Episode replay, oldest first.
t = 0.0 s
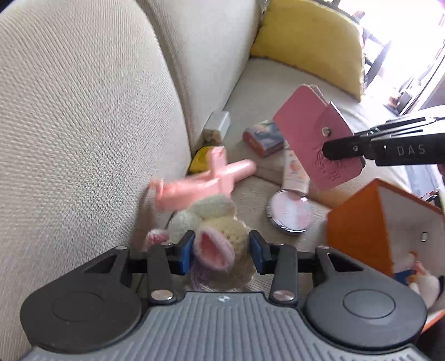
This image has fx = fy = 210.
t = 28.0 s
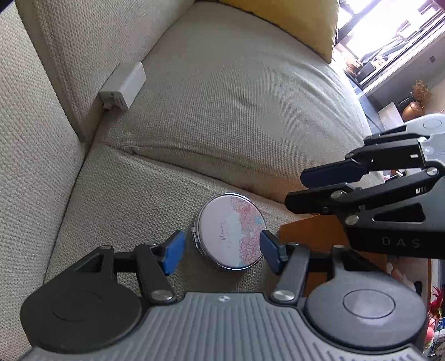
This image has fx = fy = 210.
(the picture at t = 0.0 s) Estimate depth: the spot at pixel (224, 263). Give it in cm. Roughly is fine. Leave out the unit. 12
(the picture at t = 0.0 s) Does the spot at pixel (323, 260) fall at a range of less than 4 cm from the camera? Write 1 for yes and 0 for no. 0
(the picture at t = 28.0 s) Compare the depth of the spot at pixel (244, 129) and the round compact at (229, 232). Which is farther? spot at pixel (244, 129)
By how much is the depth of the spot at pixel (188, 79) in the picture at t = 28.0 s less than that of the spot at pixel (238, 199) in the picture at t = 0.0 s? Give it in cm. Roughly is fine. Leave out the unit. 10
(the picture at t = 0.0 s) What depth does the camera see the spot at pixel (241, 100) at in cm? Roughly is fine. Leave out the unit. 43
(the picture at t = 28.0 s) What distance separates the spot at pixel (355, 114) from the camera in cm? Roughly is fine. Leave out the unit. 41
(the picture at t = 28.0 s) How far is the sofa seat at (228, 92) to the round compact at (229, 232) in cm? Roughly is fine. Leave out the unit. 17
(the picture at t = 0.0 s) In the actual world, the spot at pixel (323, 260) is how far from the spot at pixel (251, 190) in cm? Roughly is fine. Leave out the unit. 25
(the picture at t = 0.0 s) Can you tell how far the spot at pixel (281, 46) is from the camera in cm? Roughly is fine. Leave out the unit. 54
